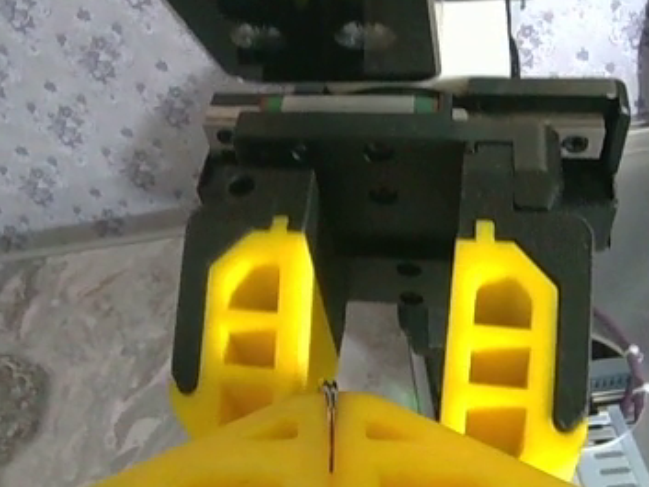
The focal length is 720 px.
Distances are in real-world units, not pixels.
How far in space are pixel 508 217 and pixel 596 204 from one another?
4.0cm

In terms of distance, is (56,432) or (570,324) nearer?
(570,324)

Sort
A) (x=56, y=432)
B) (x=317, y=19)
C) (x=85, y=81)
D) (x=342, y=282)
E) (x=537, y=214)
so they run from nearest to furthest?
(x=317, y=19) → (x=537, y=214) → (x=342, y=282) → (x=56, y=432) → (x=85, y=81)

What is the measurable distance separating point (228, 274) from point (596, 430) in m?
0.399

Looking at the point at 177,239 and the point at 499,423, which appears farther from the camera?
the point at 177,239

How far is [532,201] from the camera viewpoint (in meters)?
0.139

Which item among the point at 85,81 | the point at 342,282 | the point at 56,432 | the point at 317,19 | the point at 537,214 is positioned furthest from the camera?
the point at 85,81

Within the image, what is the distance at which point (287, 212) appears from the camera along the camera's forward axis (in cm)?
14.9

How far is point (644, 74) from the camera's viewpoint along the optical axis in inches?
27.46

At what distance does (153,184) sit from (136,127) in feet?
0.233

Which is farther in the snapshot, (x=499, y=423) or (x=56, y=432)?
(x=56, y=432)

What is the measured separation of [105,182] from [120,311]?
0.190 metres

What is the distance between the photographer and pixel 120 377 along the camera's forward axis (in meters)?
0.581

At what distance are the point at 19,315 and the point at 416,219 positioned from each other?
0.582 metres

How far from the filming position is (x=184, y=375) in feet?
0.467

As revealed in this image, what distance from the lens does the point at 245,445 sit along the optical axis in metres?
0.079

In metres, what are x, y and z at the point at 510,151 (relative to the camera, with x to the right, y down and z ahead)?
(0.037, -0.019, 0.144)

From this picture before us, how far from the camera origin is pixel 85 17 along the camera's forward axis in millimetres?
656

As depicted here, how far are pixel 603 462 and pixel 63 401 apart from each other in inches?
15.45

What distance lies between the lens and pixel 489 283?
13.7 cm

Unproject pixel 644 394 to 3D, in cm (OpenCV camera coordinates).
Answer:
(20.9, 9.8, 48.3)

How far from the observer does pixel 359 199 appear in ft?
0.541

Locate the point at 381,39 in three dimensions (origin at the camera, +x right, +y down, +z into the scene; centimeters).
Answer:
(1.0, -3.6, 12.5)
